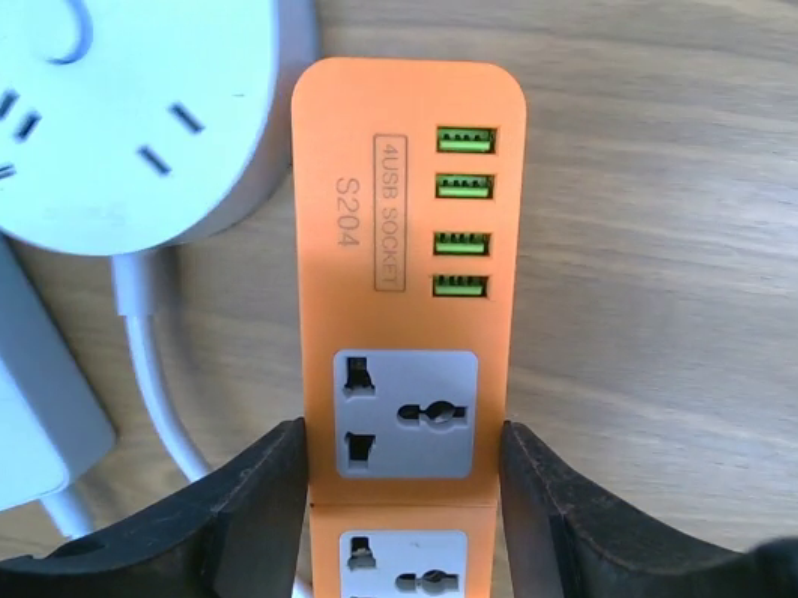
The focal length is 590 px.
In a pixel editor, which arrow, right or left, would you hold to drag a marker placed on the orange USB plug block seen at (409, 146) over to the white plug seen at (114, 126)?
left
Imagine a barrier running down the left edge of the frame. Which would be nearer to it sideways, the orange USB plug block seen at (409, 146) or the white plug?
the white plug
